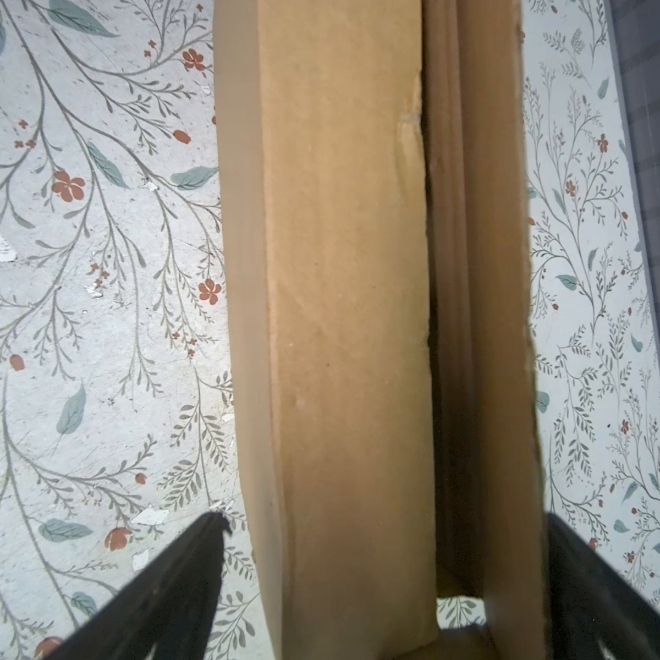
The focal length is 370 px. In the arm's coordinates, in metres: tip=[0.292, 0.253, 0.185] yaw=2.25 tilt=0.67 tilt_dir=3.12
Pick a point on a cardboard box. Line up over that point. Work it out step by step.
Cardboard box: pixel (353, 471)
Where the gripper would land: (367, 524)
Gap right in the picture ≈ -0.004 m
Gap up in the picture ≈ 0.014 m
Picture right, in the arm's axes = (cos(yaw), sin(yaw)) = (cos(2.25), sin(2.25)) = (-0.628, 0.778)
Picture up, in the arm's axes = (-sin(yaw), cos(yaw)) = (-0.778, -0.628)
Move = gap right · picture right + gap up · picture up = -0.004 · (-0.628, 0.778) + 0.014 · (-0.778, -0.628) = (-0.008, -0.012) m
Target = tip + move = (0.292, 0.253) + (-0.008, -0.012) = (0.284, 0.241) m
Distance to move = √((-0.008)² + (-0.012)²) = 0.014 m
Lined up before moving (within 0.02 m)? 0.014 < 0.02, so yes
